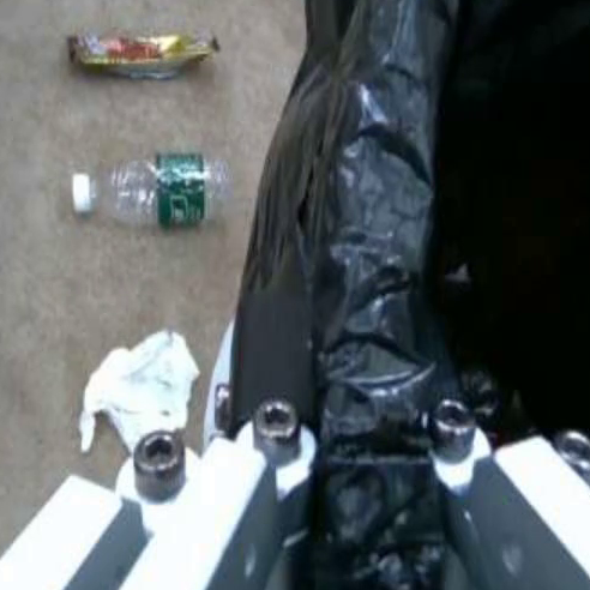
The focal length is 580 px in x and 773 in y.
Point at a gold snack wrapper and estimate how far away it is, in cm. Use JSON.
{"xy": [114, 54], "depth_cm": 76.4}
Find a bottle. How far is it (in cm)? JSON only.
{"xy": [178, 190], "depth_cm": 64.5}
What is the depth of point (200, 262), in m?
0.67
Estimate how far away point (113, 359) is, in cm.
58.3
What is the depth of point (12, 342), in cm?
57.2
